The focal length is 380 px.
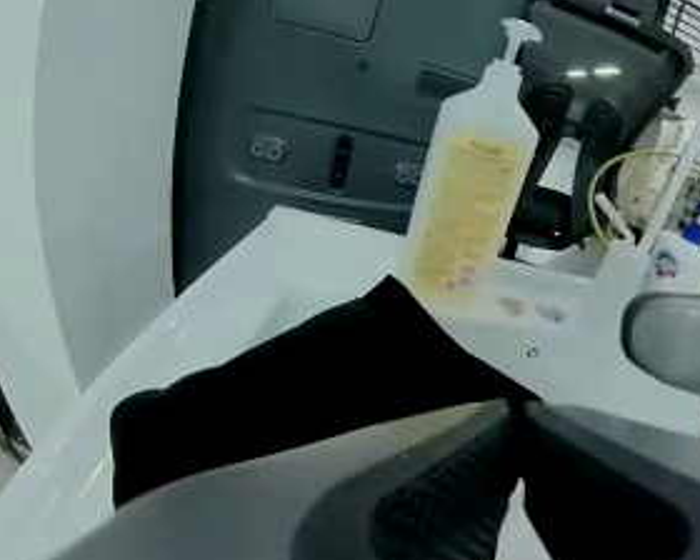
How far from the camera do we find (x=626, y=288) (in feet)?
1.225

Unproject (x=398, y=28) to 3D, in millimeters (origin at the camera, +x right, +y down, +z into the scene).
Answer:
(47, -376, 503)

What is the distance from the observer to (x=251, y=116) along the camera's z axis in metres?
0.579

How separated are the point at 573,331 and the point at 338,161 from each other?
0.438 m

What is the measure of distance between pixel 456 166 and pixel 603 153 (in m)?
0.845

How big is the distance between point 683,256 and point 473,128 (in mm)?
305

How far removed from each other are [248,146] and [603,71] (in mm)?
885

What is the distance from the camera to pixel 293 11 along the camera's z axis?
1.634 ft

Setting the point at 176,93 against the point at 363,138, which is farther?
the point at 363,138

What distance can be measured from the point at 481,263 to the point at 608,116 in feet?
2.725

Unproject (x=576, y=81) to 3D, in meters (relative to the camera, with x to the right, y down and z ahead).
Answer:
(0.573, -0.541, 0.793)

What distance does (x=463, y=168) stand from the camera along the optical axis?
32.6cm

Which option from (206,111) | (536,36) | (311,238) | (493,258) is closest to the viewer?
(536,36)

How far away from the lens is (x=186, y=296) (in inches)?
13.52

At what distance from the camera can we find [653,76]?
0.680 m

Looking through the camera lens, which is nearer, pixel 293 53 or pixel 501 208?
pixel 501 208

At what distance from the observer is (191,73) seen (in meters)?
0.561

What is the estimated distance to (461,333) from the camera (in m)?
0.406

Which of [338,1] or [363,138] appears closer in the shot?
[338,1]

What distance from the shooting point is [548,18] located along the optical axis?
71.7 centimetres

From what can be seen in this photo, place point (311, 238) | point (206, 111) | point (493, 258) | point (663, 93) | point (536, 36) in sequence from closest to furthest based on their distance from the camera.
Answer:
point (536, 36), point (493, 258), point (311, 238), point (206, 111), point (663, 93)

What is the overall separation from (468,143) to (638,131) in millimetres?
912

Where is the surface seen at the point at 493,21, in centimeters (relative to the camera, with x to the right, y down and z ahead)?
(20.5, -43.0, 50.4)
